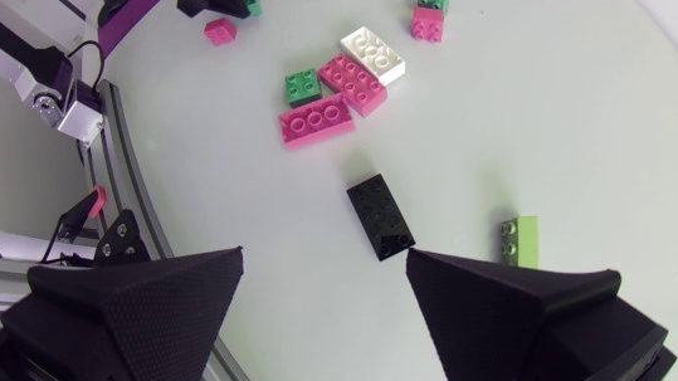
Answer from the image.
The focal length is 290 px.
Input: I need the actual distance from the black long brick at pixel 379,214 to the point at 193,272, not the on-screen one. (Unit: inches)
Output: 6.5 inches.
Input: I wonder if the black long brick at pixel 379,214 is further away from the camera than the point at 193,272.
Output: Yep.
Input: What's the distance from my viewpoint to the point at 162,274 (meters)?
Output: 0.060 meters.
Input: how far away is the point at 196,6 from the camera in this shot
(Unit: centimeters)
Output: 17.8 centimeters.
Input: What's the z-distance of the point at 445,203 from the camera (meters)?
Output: 0.231 meters.
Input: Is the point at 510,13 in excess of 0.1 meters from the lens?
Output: Yep.
